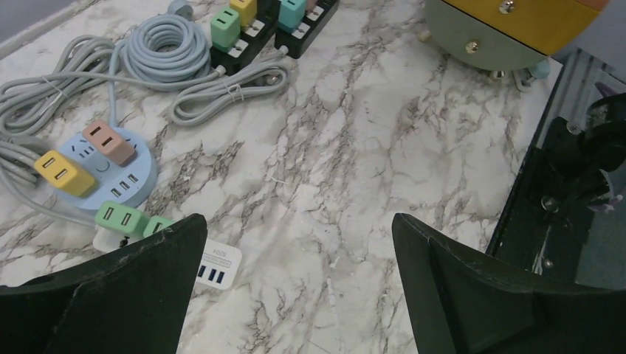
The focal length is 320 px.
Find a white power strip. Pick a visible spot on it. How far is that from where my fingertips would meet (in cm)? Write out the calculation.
Where the fingertips would meet: pixel (300, 221), depth ~ 14.9 cm
White power strip: pixel (220, 261), depth ~ 36.2 cm
Forward = object depth - fingertip depth = 36.2 - 14.9 = 21.3 cm
Right of the fingertips ~ -10.2 cm
Down from the fingertips ~ 7.3 cm
Straight-line distance = sqrt(forward**2 + right**2 + down**2) = sqrt(21.3**2 + (-10.2)**2 + 7.3**2) = 24.7 cm
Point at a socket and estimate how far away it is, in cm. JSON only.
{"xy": [127, 182], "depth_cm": 37.5}
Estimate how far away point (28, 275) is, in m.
0.348
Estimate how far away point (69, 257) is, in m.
0.362
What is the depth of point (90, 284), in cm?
7.1
